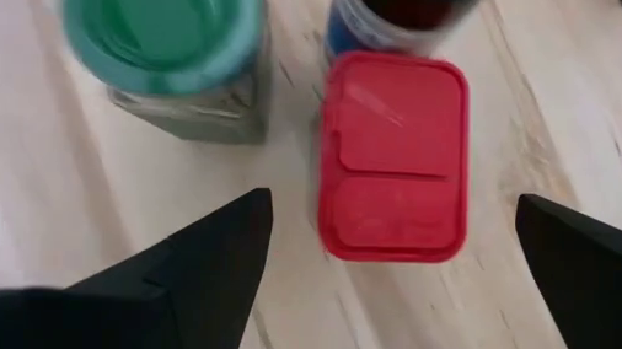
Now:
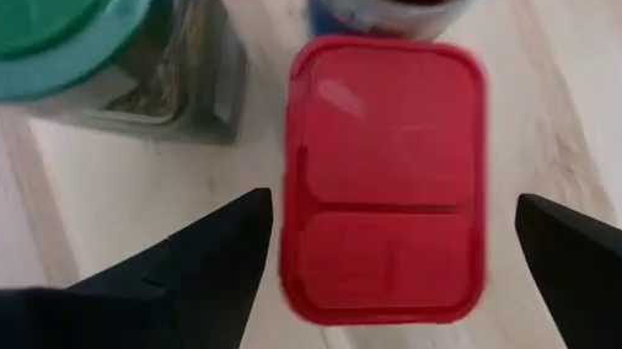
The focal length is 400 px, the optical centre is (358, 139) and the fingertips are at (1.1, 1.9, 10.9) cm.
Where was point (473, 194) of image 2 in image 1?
[459, 168]
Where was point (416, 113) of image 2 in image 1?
[418, 108]
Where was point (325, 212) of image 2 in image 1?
[352, 177]
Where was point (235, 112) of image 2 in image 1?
[267, 117]
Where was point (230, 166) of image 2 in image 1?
[257, 161]
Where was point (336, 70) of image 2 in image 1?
[361, 78]
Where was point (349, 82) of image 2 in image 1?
[371, 87]
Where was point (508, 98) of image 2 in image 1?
[486, 104]
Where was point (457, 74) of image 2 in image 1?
[449, 82]
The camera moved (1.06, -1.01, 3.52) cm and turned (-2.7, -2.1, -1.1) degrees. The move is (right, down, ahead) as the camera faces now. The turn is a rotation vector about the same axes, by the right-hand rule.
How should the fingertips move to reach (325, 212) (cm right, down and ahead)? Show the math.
In image 1: (352, 177)
Lens distortion: small
With the camera's turn undone = (352, 177) rotated by (2.7, 2.1, 1.1) degrees = (366, 158)
Disparity in y = 158 - 212 = -54 px
Pixels from centre = 158 - 139 = 19 px
Depth = (focal length * move down - pixels from centre * move ahead) / disparity = (400 * (-1.01) - 19 * 3.52) / (-54) = (-404 - 66.88) / (-54) = -470.88 / (-54) = 8.7 cm
Right of the camera = (x - centre x) * depth / focal length = (325 - 358) * 8.7 / 400 = -0.7 cm
Down from the camera = (y - centre y) * depth / focal length = (212 - 139) * 8.7 / 400 = 1.6 cm
Offset = (right, down, depth) - fingertips = (-0.7, 1.6, 8.7) - (1.1, 1.9, 10.9) = (-1.8, -0.3, -2.2) cm
Between the fingers? maybe
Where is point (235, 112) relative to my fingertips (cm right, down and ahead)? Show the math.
In image 1: (267, 117)
Lens distortion: small
With the camera's turn undone = (267, 117) rotated by (2.7, 2.1, 1.1) degrees = (283, 97)
Disparity in x = 283 - 235 = 48 px
Pixels from centre = 283 - 358 = -75 px
Depth = (focal length * move right - pixels from centre * move ahead) / disparity = (400 * 1.06 - (-75) * 3.52) / 48 = (424 - (-264)) / 48 = 688 / 48 = 14.3 cm
Right of the camera = (x - centre x) * depth / focal length = (235 - 358) * 14.3 / 400 = -4.4 cm
Down from the camera = (y - centre y) * depth / focal length = (112 - 139) * 14.3 / 400 = -1.0 cm
Offset = (right, down, depth) - fingertips = (-4.4, -1.0, 14.3) - (1.1, 1.9, 10.9) = (-5.5, -2.9, 3.4) cm
Between the fingers? no
